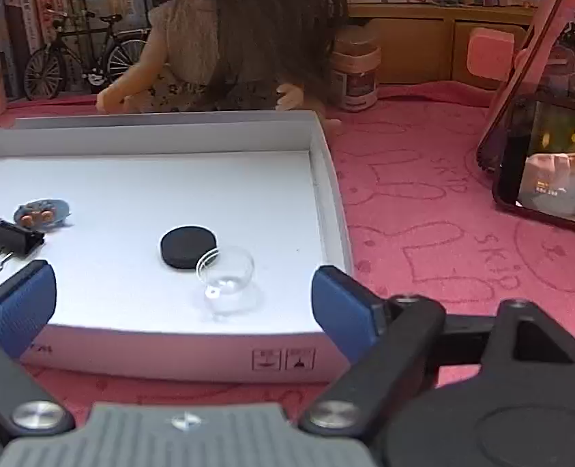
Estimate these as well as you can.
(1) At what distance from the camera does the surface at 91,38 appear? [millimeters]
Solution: 499 millimeters
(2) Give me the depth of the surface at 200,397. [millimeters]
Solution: 219 millimeters
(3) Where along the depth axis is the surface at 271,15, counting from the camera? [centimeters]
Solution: 36 centimeters
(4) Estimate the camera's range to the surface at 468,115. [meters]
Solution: 0.47 meters
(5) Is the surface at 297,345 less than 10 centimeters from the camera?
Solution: no
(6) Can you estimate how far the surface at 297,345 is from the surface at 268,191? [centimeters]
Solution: 17 centimeters
